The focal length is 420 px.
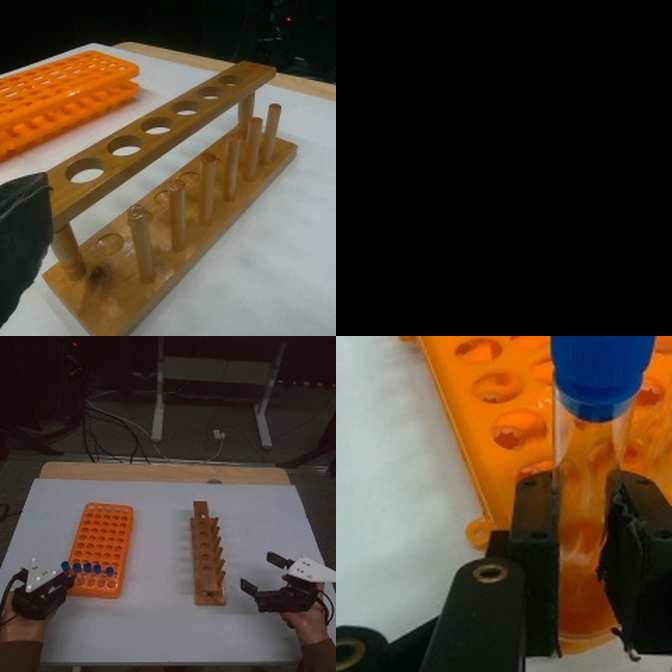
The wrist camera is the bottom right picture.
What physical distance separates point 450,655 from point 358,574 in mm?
125

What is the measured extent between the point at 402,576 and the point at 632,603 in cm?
11.1

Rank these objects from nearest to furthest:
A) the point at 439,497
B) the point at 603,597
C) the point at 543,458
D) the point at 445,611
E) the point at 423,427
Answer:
the point at 445,611 → the point at 603,597 → the point at 543,458 → the point at 439,497 → the point at 423,427

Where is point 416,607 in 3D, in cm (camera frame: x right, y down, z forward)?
(-3.2, 3.8, 15.9)

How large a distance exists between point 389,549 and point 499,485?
7.0 centimetres

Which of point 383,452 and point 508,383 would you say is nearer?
point 508,383

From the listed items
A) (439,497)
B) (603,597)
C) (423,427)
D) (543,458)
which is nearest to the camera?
(603,597)

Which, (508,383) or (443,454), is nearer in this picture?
(508,383)

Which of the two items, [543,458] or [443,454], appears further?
[443,454]

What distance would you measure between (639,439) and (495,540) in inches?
2.32

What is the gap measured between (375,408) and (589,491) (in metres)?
0.171

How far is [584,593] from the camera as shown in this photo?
93 millimetres

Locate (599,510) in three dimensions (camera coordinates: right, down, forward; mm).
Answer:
(19, 1, 80)

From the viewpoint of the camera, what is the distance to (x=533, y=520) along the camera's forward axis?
83 mm

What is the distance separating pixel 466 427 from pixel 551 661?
0.275ft

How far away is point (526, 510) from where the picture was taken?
87 mm

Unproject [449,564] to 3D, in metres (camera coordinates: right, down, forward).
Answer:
(-0.021, 0.024, 0.167)

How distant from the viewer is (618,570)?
0.083m

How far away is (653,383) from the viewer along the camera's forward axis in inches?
5.67

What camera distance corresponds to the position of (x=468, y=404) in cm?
14.5

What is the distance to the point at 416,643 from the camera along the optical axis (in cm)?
6.9

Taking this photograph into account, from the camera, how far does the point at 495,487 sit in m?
0.126

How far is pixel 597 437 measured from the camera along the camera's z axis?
6.3cm
